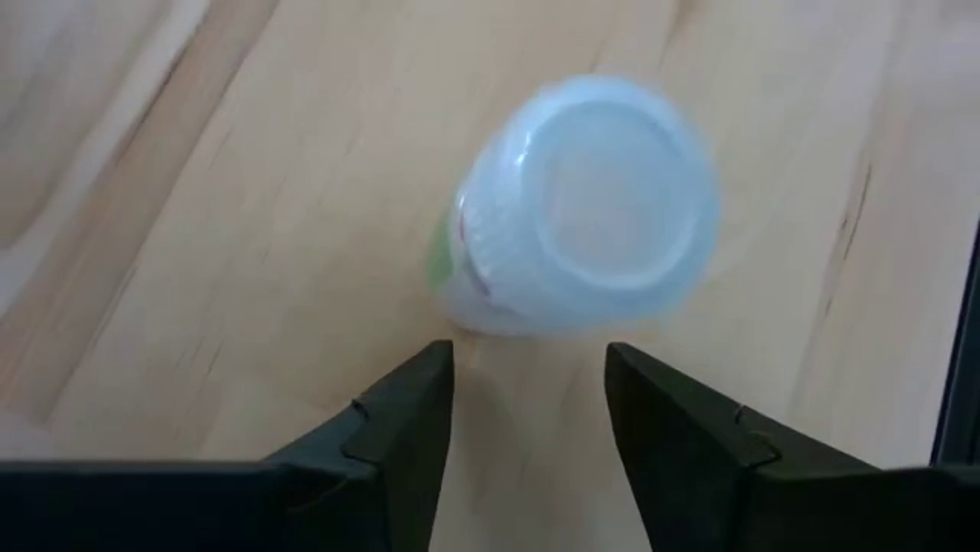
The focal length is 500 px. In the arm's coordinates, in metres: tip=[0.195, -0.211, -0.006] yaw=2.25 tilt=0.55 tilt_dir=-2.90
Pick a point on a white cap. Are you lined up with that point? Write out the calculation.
White cap: pixel (584, 207)
Going straight down, the gripper lands at: (525, 365)
Error right in the image ≈ -0.013 m, ignoring height (the point only appears right of the landing spot because of the viewpoint)
Error up in the image ≈ 0.020 m
Image right, in the arm's axes = (cos(yaw), sin(yaw)) = (cos(2.25), sin(2.25)) = (-0.628, 0.778)
Image up, in the arm's axes = (-sin(yaw), cos(yaw)) = (-0.778, -0.628)
Move = error right * image right + error up * image up = -0.013 * (-0.628, 0.778) + 0.020 * (-0.778, -0.628) = (-0.007, -0.023) m
Target = tip + move = (0.195, -0.211) + (-0.007, -0.023) = (0.188, -0.234) m
Distance to move = sqrt((-0.007)^2 + (-0.023)^2) = 0.024 m
Lined up (within 0.02 m)? 0.024 >= 0.02, so no
